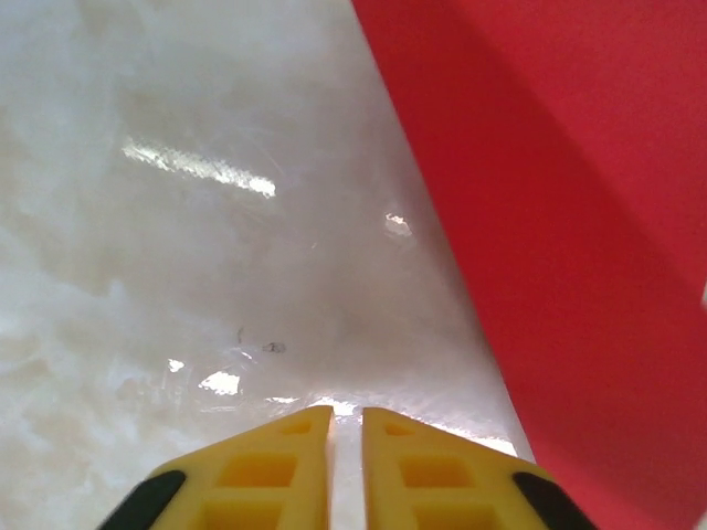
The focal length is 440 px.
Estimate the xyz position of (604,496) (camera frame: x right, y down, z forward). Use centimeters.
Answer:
(7.7, 6.7, 12.7)

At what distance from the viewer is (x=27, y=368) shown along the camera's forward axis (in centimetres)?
11.9

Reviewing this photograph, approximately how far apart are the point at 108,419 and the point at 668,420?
0.158 metres

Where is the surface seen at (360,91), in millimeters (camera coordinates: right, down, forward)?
(4, -44, 109)

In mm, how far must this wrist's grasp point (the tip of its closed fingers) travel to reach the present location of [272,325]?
38

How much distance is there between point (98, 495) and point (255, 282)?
0.080m

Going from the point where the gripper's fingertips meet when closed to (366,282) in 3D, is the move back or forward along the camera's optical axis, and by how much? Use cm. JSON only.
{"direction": "forward", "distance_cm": 2.4}

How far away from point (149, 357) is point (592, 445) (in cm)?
12.9

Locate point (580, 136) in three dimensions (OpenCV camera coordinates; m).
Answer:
(0.056, -0.032, 0.104)

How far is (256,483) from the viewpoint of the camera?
2.84 inches

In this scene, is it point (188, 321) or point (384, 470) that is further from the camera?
point (188, 321)

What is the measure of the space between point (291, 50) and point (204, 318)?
2.86 inches

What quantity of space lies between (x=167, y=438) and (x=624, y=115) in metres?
0.148

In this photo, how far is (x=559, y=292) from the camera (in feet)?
0.369

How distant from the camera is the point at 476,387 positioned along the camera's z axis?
4.88 inches

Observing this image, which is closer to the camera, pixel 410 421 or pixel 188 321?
pixel 410 421

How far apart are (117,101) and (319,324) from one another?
76 millimetres

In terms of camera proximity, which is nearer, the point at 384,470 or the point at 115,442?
the point at 384,470

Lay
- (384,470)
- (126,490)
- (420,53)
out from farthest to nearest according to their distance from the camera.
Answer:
1. (126,490)
2. (420,53)
3. (384,470)

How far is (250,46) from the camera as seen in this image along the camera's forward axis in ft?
0.347

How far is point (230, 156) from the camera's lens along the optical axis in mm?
110

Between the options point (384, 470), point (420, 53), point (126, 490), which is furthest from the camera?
point (126, 490)

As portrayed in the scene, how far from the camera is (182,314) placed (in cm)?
11.7

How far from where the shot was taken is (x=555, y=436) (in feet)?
0.409

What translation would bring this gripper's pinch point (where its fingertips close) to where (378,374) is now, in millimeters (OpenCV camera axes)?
(8, -4, 29)

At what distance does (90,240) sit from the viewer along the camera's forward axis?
0.113m

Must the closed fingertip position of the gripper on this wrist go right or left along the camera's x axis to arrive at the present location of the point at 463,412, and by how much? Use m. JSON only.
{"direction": "right", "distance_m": 0.033}
